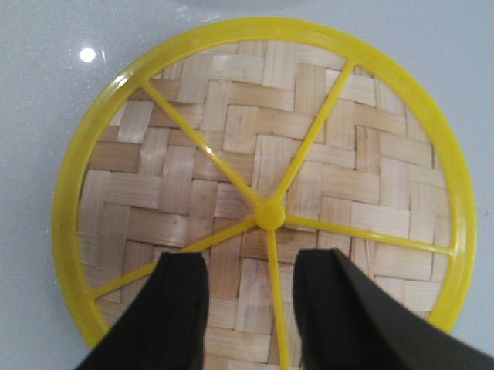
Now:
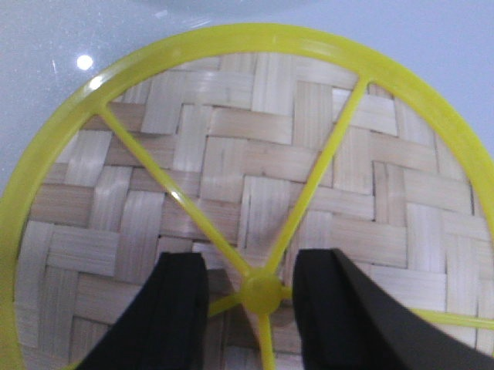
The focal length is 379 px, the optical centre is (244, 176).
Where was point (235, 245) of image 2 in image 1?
[250, 185]
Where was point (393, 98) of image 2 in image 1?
[373, 77]
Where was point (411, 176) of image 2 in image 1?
[385, 137]
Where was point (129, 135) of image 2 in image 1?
[167, 104]
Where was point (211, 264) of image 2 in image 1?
[232, 199]
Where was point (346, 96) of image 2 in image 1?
[336, 75]
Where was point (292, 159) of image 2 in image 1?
[294, 122]
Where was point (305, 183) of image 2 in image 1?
[303, 140]
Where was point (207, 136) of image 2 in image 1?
[228, 104]
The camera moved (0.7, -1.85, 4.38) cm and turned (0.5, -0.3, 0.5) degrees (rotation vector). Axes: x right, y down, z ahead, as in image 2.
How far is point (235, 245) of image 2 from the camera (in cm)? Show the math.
In image 1: (250, 185)
Lens distortion: small
With the camera's turn undone = (250, 185) rotated by (-0.5, 0.3, -0.5) degrees = (252, 188)
Disparity in y = 188 - 245 = -57 px
Pixels from centre = 188 - 176 = 12 px
Depth = (focal length * move down - pixels from centre * move ahead) / disparity = (379 * (-1.85) - 12 * 4.38) / (-57) = (-701.15 - 52.56) / (-57) = -753.71 / (-57) = 13.2 cm
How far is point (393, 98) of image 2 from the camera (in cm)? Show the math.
In image 1: (373, 77)
Lens distortion: small
With the camera's turn undone = (373, 77) rotated by (-0.5, 0.3, -0.5) degrees = (374, 79)
Disparity in x = 374 - 393 = -19 px
Pixels from centre = 374 - 244 = 130 px
Depth = (focal length * move right - pixels from centre * move ahead) / disparity = (379 * 0.7 - 130 * 4.38) / (-19) = (265.3 - 569.4) / (-19) = -304.1 / (-19) = 16.0 cm
